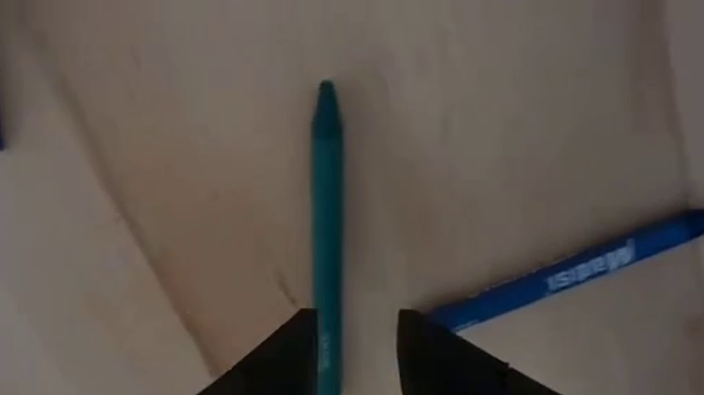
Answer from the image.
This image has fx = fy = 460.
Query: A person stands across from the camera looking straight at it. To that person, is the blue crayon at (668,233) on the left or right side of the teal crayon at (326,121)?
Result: left
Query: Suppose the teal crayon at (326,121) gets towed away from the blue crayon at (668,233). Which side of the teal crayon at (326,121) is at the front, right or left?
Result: left
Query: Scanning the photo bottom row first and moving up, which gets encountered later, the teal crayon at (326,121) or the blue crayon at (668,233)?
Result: the teal crayon
